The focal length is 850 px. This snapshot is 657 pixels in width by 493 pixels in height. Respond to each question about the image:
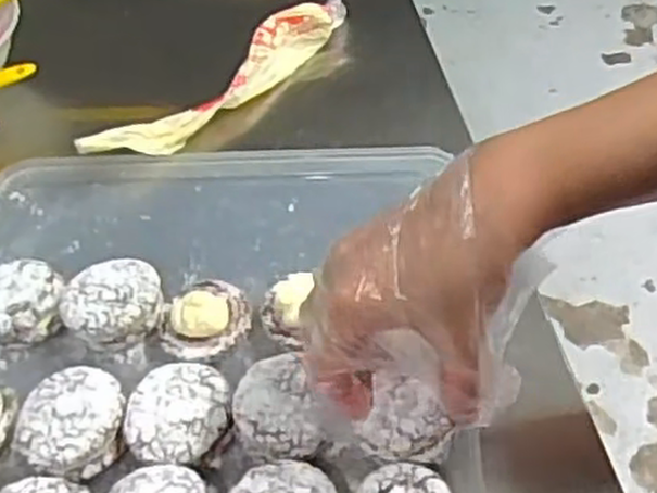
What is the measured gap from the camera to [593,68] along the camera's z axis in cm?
181.6

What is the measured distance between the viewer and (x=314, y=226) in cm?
53.1

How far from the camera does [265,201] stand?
1.804 feet

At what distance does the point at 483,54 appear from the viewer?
1.858 m

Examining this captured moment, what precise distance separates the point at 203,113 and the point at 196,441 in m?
0.246

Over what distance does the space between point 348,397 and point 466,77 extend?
4.947 feet

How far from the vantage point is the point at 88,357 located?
0.492 meters

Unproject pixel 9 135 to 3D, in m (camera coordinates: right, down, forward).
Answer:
(-0.245, -0.090, 0.703)

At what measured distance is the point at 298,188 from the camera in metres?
0.556

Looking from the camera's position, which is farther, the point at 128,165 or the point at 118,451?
the point at 128,165

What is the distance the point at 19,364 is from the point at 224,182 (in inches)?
6.15

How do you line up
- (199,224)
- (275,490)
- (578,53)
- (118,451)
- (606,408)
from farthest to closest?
(578,53), (606,408), (199,224), (118,451), (275,490)

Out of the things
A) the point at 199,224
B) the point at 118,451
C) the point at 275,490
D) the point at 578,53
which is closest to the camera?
the point at 275,490

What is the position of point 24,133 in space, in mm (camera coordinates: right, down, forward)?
(-235, -92, 706)

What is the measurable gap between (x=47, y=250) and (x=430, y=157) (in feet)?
0.785

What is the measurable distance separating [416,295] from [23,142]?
17.97 inches

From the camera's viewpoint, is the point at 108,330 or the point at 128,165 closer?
the point at 108,330

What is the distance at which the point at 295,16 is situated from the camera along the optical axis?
2.075 ft

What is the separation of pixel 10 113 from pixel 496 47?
137.7cm

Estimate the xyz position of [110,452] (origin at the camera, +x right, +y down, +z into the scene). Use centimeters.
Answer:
(-10.1, 9.6, 44.3)

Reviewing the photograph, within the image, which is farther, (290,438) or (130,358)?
(130,358)

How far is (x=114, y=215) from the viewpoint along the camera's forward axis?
560mm

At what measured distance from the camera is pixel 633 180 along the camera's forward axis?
0.341 meters
